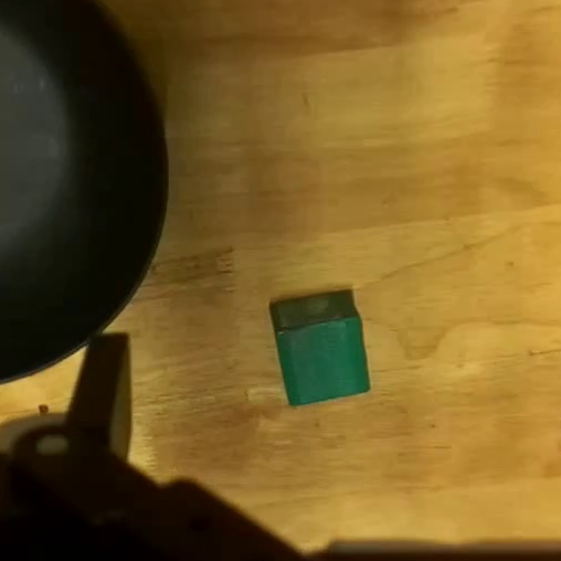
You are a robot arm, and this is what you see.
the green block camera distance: 36 cm.
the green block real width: 4 cm.
